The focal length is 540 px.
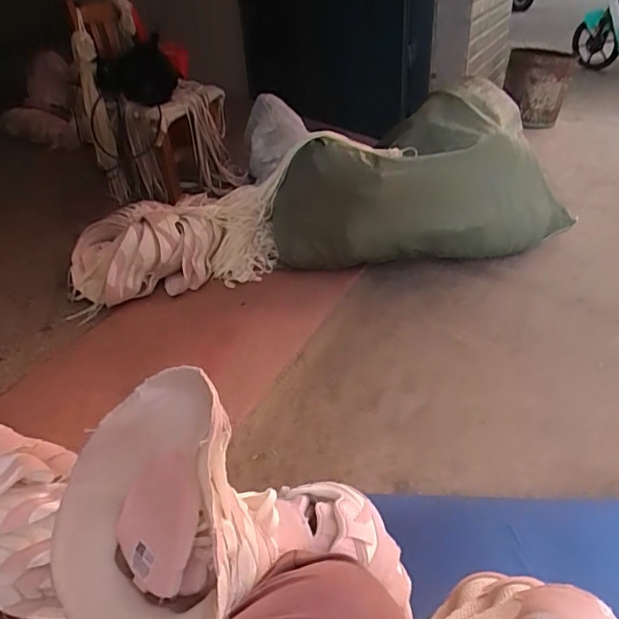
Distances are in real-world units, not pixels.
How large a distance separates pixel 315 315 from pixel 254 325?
0.149 meters

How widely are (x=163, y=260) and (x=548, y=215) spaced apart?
3.374 feet

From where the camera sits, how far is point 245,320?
1340 millimetres

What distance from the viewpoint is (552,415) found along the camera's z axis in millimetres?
1034

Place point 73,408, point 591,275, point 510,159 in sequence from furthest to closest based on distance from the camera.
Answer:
point 591,275 > point 510,159 > point 73,408

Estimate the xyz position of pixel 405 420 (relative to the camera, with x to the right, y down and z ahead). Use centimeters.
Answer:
(18.4, 21.3, 103.2)

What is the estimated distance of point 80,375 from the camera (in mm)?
1255

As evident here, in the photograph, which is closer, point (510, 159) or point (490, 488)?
point (490, 488)

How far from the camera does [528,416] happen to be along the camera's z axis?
102.5cm

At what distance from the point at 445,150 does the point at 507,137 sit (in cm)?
17.0

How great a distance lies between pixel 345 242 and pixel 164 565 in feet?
3.544

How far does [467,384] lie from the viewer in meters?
1.076

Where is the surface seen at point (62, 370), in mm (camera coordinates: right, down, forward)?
(-584, 145, 1268)

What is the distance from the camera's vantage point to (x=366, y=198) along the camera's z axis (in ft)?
4.352

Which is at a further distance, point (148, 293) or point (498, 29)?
point (498, 29)

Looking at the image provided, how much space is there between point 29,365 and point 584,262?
1.511 m

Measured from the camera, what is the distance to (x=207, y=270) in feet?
4.684

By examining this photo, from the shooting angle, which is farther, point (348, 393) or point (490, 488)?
point (348, 393)

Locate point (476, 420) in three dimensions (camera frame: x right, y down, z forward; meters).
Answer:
(0.312, 0.207, 1.003)

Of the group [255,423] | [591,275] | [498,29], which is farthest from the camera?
[498,29]

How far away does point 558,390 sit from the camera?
3.617 feet

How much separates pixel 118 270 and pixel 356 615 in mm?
1156

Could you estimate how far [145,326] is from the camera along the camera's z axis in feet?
4.402
